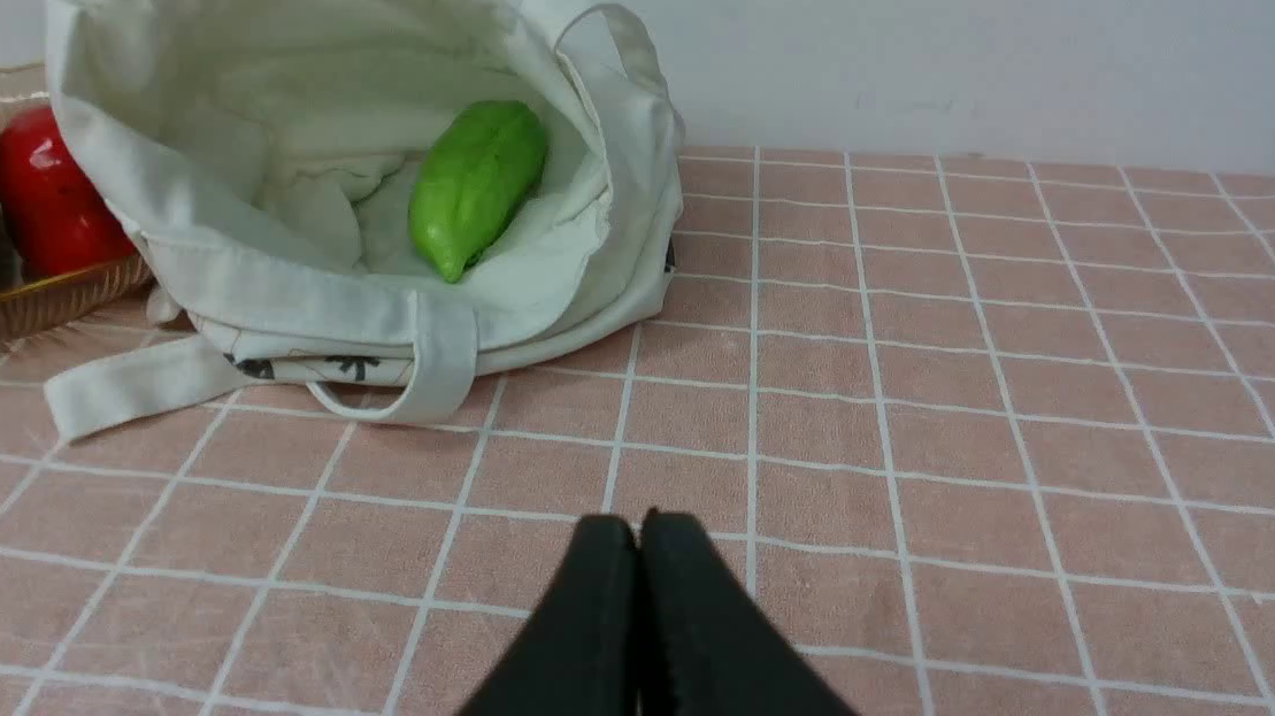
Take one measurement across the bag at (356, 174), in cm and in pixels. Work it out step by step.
Physical size ≈ 21.3 cm
Endpoints: (98, 189), (677, 157)
Size in pixels = sqrt((677 - 98)^2 + (189 - 157)^2) = 580 px
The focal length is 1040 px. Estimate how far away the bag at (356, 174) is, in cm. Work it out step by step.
Depth = focal length * physical size / size in pixels = 1040 * 21.3 / 580 = 38.2 cm
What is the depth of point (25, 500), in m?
0.345
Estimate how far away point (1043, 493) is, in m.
0.354
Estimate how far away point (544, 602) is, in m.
0.094
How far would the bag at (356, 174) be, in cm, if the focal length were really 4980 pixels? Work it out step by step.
Depth = focal length * physical size / size in pixels = 4980 * 21.3 / 580 = 182.9 cm
